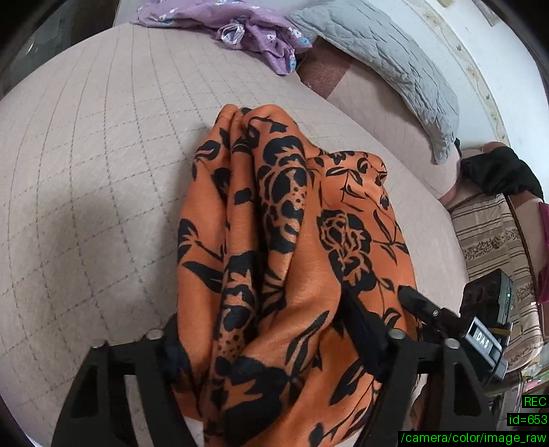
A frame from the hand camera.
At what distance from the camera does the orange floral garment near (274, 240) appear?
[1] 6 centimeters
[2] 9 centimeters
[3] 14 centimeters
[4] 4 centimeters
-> 2
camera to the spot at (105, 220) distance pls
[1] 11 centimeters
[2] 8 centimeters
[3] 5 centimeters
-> 1
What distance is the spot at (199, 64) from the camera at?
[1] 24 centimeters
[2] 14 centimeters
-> 1
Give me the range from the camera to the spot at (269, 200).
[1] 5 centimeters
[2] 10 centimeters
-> 2
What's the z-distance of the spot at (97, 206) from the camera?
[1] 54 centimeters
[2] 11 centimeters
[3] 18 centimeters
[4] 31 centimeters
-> 2
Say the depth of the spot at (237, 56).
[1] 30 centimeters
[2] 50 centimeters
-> 1
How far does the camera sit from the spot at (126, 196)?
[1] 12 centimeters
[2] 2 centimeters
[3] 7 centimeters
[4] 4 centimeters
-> 1
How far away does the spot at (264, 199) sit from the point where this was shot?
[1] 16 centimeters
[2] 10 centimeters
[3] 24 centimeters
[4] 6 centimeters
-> 2
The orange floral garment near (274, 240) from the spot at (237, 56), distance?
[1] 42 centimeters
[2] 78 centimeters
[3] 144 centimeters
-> 1
